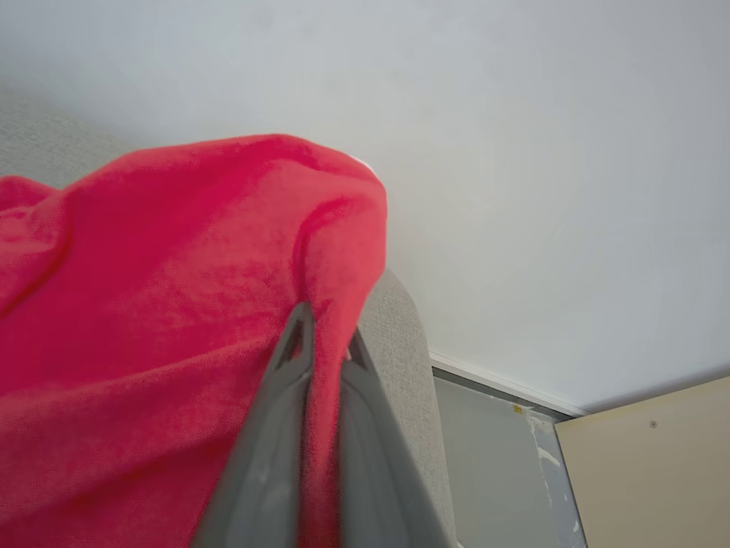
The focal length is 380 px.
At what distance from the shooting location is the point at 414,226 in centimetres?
46.8

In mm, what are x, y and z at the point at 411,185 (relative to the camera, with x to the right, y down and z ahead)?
(51, -97, 424)

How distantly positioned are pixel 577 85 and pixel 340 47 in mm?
214

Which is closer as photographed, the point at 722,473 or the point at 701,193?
the point at 701,193

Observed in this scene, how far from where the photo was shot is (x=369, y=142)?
384 mm

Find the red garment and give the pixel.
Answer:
(74, 342)

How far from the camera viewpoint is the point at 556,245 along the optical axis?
19.83 inches

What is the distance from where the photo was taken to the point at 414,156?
1.303 feet

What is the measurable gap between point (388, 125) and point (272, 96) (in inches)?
4.39

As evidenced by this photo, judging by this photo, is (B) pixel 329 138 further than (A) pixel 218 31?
Yes

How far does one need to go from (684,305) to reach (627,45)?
0.477 m

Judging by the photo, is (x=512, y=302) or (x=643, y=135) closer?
(x=643, y=135)

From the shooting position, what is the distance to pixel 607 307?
0.611 metres

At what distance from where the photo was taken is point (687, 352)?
737 mm

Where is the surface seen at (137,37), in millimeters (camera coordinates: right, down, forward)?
(-187, -195, 300)

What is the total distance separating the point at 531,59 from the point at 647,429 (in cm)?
88.9

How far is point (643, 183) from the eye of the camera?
438mm

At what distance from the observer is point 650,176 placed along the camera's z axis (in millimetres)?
431
